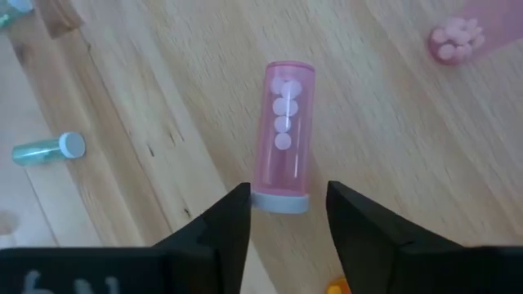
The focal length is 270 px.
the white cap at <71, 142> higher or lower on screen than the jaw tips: higher
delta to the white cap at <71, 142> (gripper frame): left by 20.9 cm, then down by 3.3 cm, then forward by 15.7 cm
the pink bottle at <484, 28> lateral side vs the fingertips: right
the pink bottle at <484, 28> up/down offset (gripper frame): up by 6.5 cm
